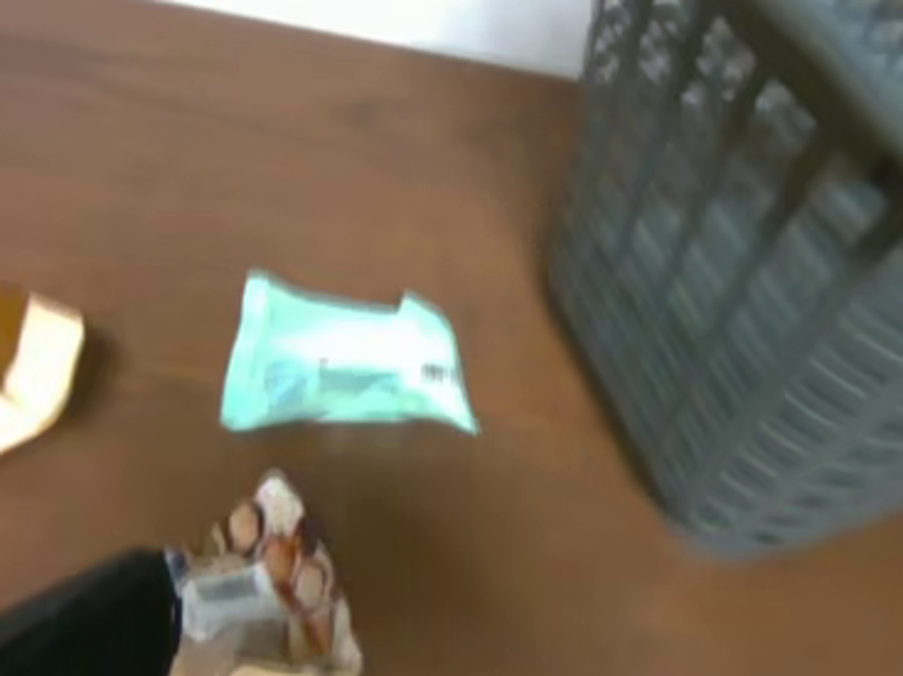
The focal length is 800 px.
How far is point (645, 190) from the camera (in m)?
0.339
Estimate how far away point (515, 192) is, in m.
0.565
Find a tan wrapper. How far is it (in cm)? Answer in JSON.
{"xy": [266, 664], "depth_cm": 27.4}
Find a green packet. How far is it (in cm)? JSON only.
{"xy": [338, 360], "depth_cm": 39.1}
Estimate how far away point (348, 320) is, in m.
0.396
